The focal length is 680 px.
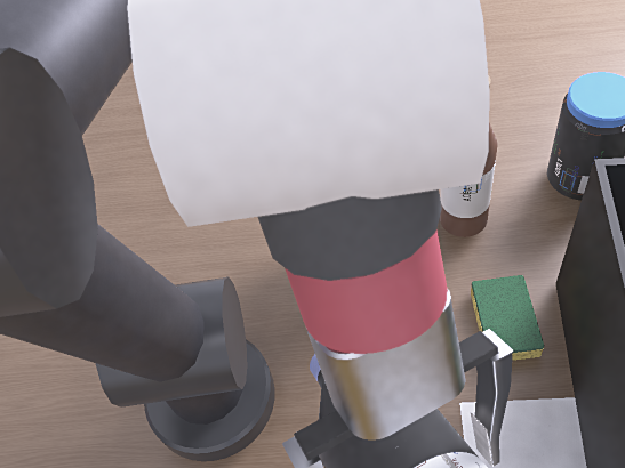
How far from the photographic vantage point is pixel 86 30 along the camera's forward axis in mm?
350

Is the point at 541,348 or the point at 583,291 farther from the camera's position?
the point at 541,348

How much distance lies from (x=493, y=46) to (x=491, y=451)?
0.77m

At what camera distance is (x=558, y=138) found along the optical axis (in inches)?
31.85

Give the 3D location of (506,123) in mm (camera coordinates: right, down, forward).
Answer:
(271, -154, 944)

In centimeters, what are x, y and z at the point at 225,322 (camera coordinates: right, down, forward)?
(-7.6, 7.8, 60.3)

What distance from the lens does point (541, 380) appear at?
0.73 metres

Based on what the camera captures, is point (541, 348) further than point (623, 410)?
Yes

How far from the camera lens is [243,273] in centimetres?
85.7

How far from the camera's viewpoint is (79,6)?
355 millimetres

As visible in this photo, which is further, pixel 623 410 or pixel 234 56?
pixel 623 410

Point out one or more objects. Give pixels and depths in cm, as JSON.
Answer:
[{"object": "sponge", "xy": [507, 314], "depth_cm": 74.8}, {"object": "jar", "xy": [592, 129], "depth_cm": 75.2}]

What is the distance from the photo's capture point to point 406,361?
12.61 inches

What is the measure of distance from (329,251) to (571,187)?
654mm

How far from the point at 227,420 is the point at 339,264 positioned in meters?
0.49

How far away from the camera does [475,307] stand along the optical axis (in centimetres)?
77.0

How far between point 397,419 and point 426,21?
0.20 m

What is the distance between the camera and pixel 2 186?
0.25 m
